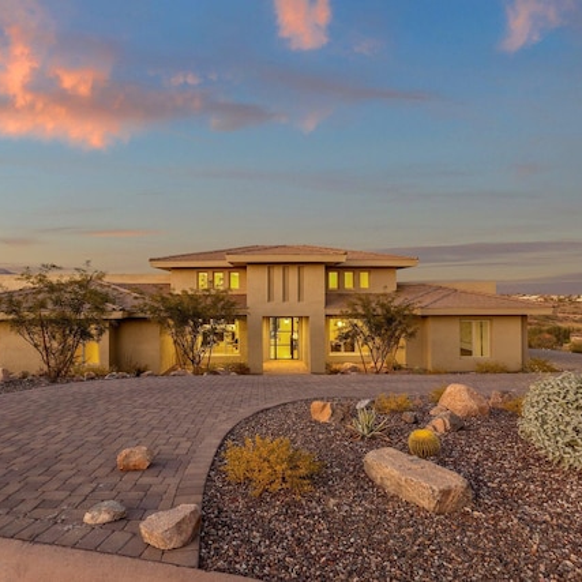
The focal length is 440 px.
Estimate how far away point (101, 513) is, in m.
4.09
